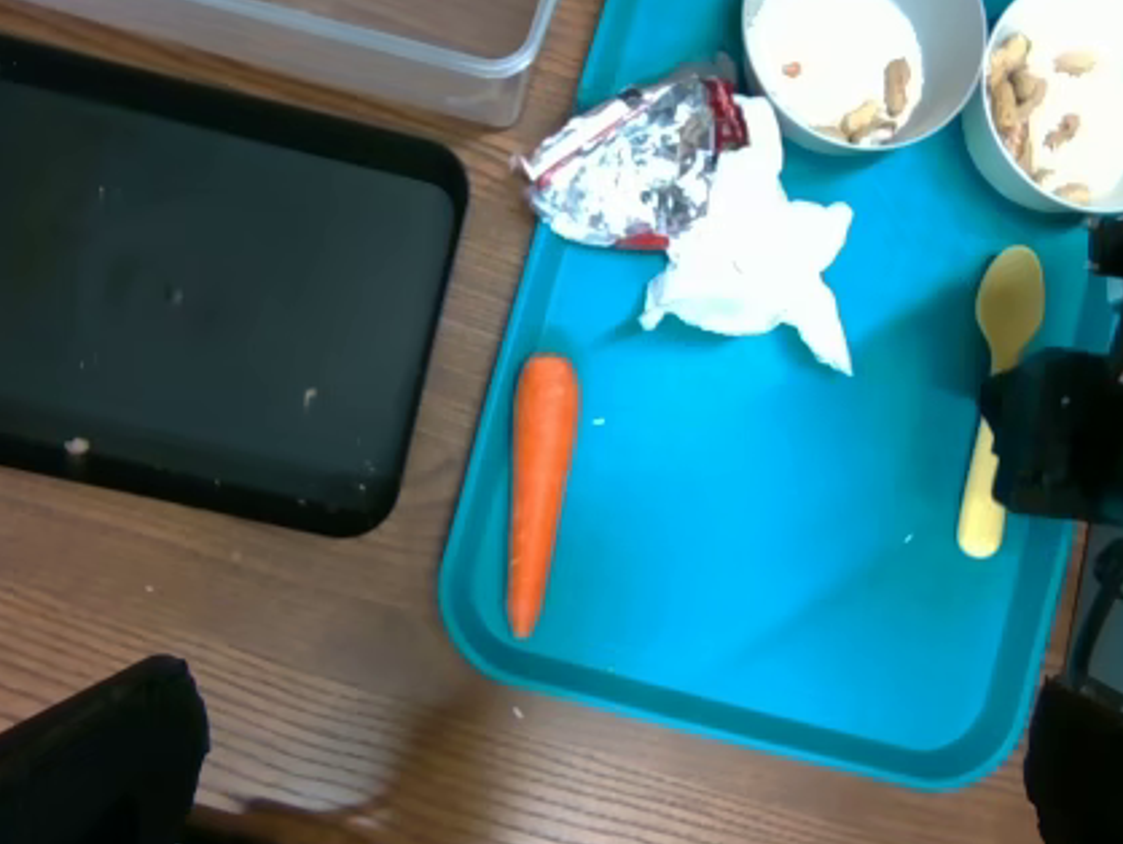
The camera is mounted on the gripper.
If this image were a map with north pointing up, which of the foil wrapper or the carrot would lie further north? the foil wrapper
With a close-up lens at one fixed working distance, which of the black tray located at x=122, y=288 or the foil wrapper would take more scanning to image completely? the black tray
In the sentence 'the black tray located at x=122, y=288 is ___ than the foil wrapper', which word makes the sentence true, bigger or smaller? bigger
Which has less clearance from the photo's bottom edge, the carrot or the foil wrapper? the carrot
Poking the teal tray located at x=780, y=619 so it moves away from the image's vertical centre line: right or left side? left
